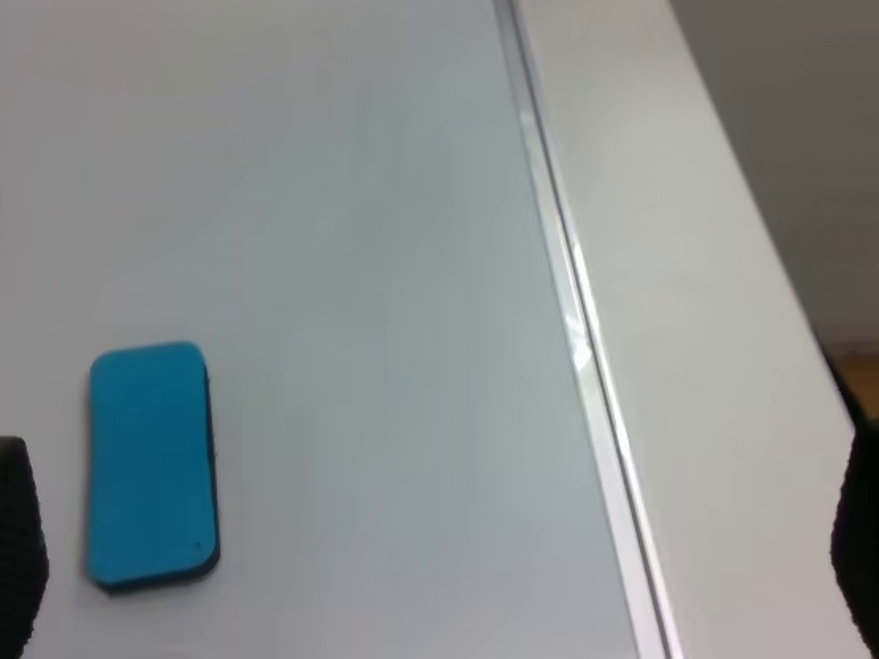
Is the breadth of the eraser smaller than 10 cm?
Yep
